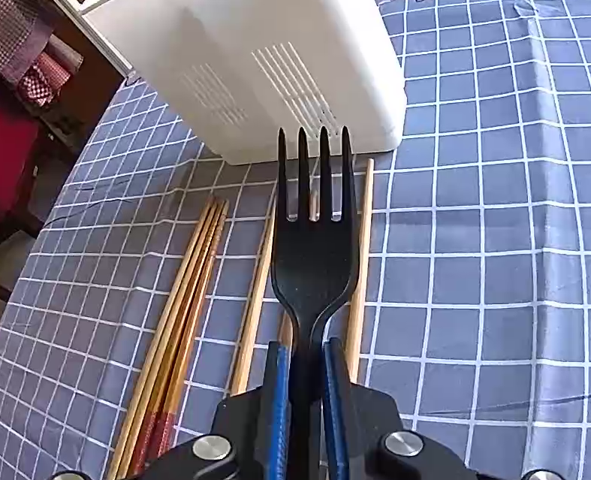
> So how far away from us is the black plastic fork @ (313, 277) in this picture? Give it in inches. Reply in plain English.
Seen from the camera, the black plastic fork @ (313, 277) lies at a depth of 5.3in.
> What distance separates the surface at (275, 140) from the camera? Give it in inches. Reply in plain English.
The surface at (275, 140) sits 11.4in from the camera.
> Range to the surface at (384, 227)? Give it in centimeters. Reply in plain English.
The surface at (384, 227) appears at a camera distance of 24.9cm.
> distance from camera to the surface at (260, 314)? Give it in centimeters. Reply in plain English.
Looking through the camera, the surface at (260, 314) is about 25.6cm away.
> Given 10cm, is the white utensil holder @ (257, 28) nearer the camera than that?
No.
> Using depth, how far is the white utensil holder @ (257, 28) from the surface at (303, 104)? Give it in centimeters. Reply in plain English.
The vector from the white utensil holder @ (257, 28) to the surface at (303, 104) has a length of 5.7cm.
